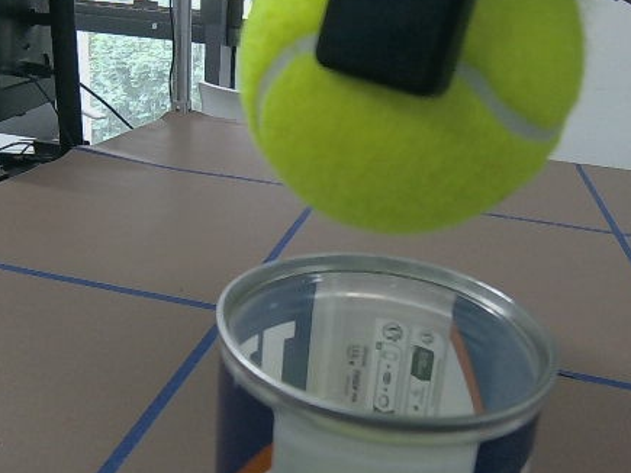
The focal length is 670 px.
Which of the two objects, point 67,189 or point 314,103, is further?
point 67,189

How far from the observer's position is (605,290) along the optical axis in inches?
28.53

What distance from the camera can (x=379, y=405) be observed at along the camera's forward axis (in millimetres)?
179

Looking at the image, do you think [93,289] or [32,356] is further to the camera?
[93,289]

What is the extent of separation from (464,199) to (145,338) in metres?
0.425

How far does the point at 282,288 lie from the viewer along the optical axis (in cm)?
16.9

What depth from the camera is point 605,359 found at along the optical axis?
0.585m

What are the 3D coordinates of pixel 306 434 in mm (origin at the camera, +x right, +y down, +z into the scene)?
(-2, 37, 126)

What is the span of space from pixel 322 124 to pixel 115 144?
3.288 ft

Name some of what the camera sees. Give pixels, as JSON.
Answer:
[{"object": "ball", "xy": [411, 102]}]

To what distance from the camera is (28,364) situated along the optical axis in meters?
0.492

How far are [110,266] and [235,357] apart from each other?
56.5cm

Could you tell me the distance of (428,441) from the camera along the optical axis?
122 mm

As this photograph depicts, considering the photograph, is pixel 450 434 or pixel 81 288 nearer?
pixel 450 434

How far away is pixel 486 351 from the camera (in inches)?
6.49

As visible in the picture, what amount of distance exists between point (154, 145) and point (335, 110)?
997 millimetres

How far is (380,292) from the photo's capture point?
0.566ft

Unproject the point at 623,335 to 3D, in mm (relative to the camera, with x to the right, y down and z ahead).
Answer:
(283, 92, 629)
